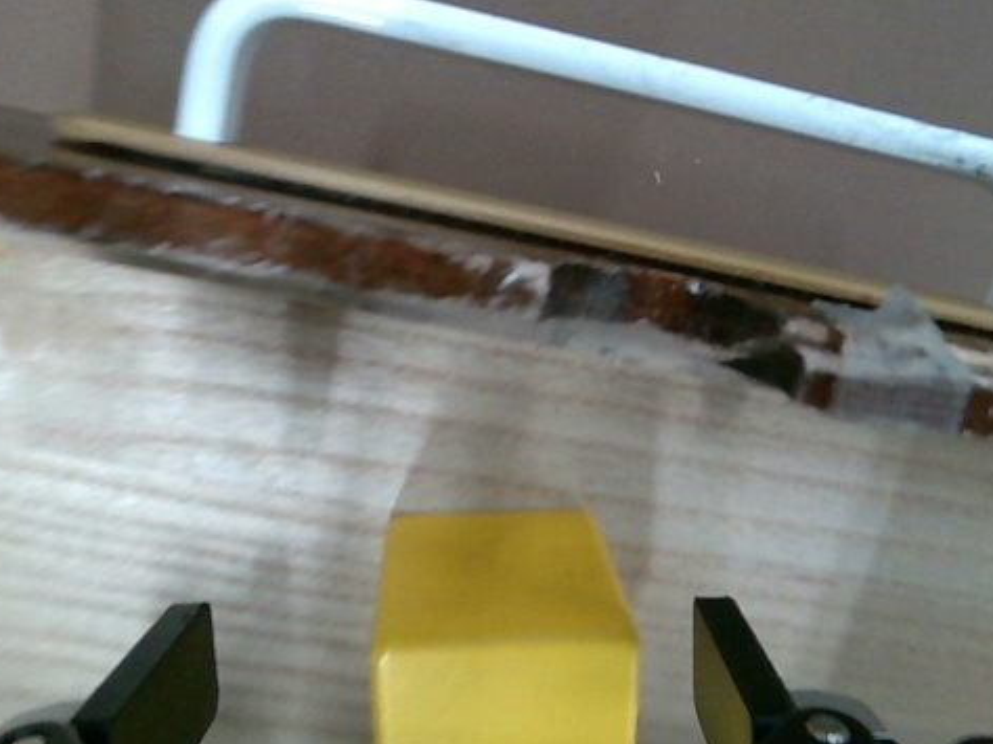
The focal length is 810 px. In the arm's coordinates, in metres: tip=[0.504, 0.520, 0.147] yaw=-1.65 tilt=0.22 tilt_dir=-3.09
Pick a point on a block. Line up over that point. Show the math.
Block: pixel (505, 663)
Spot straight below the gripper: (456, 614)
Error right in the picture ≈ 0.008 m
Error up in the picture ≈ 0.008 m (as if seen from straight overhead; perspective puts the point's pixel below the landing spot)
Picture right, in the arm's axes = (cos(yaw), sin(yaw)) = (cos(-1.65), sin(-1.65)) = (-0.079, -0.997)
Picture up, in the arm's axes = (-sin(yaw), cos(yaw)) = (0.997, -0.079)
Move = error right · picture right + error up · picture up = 0.008 · (-0.079, -0.997) + 0.008 · (0.997, -0.079) = (0.007, -0.009) m
Goal = tip + move = (0.504, 0.520) + (0.007, -0.009) = (0.511, 0.511) m
Distance to move = √(0.007² + (-0.009)²) = 0.011 m
Lined up to begin with (within 0.02 m)? 0.011 < 0.02, so yes
